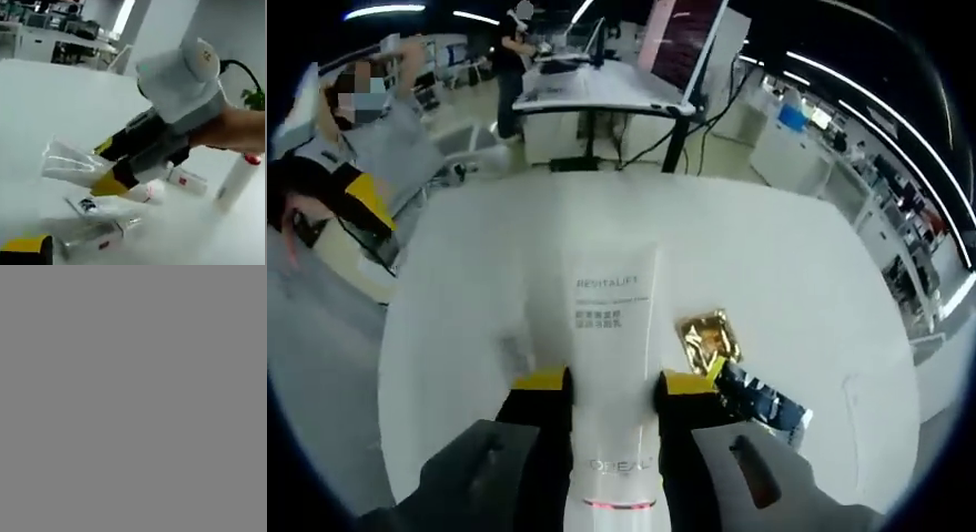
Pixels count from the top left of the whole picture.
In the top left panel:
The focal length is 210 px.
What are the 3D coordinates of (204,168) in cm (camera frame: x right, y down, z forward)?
(18.7, 9.4, 52.6)

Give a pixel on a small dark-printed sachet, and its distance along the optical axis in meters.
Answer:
(87, 204), 0.316 meters

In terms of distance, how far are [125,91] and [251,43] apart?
2.585 metres

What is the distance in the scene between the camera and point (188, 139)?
7.94 inches

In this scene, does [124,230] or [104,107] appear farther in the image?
[104,107]

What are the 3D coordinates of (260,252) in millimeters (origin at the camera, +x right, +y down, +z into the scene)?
(231, 227, 292)

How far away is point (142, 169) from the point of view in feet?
0.706

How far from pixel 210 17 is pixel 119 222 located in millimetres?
3870

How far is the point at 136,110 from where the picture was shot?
0.764 meters

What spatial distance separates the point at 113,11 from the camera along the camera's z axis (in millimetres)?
5904

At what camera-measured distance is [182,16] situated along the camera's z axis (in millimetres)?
2716

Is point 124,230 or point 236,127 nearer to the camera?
point 236,127

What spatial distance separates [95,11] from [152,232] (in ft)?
22.088

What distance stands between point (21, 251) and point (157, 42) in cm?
312.6

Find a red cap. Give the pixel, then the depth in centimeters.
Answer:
[253,160], 34.1 centimeters

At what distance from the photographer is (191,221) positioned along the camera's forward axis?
1.111ft

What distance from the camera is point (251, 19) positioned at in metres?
2.477

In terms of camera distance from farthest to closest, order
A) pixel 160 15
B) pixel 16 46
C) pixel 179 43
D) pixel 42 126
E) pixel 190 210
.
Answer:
pixel 179 43 → pixel 160 15 → pixel 16 46 → pixel 42 126 → pixel 190 210

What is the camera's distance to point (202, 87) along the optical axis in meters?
0.166
